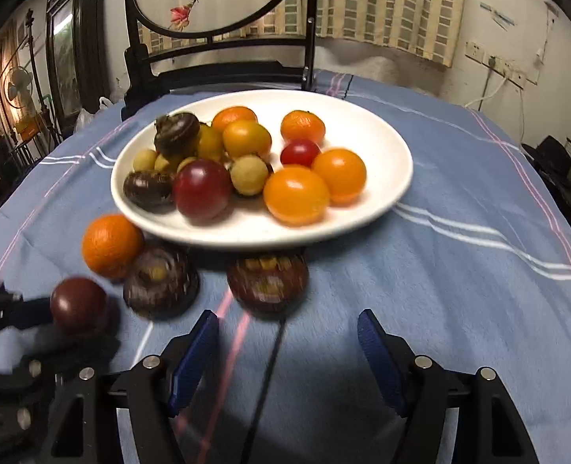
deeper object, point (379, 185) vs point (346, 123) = point (346, 123)
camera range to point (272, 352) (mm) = 109
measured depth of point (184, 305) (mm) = 118
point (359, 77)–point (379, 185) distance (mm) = 468
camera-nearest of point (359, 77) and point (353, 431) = point (353, 431)
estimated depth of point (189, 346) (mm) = 81
